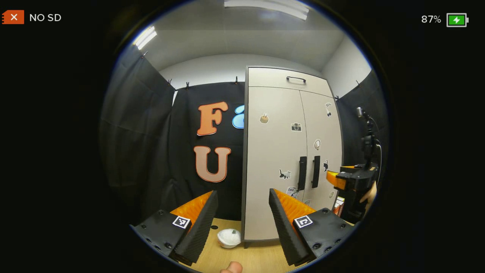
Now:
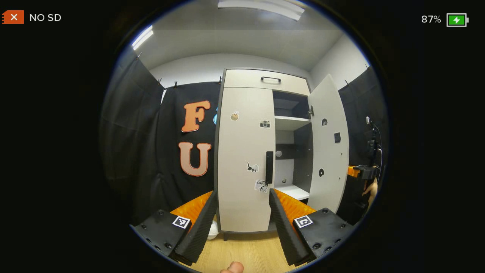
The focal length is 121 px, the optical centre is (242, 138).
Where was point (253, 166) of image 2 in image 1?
[285, 172]
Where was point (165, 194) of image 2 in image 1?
[178, 200]
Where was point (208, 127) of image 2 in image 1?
[226, 130]
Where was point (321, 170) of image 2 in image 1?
hidden
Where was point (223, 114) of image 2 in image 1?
[251, 116]
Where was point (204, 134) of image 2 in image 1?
[222, 138]
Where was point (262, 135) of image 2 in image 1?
[293, 139]
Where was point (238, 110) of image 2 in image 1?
[267, 112]
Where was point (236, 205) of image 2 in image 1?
[264, 214]
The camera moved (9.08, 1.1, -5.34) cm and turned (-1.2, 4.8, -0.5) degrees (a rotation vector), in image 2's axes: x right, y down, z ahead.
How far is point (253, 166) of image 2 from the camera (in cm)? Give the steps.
Match in image 1: (285, 172)
Lens distortion: too large to triangulate
Depth by eye ≈ 56.4 cm
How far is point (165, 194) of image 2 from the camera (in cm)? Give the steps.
Match in image 1: (178, 200)
Lens distortion: too large to triangulate
Depth by eye ≈ 104.2 cm
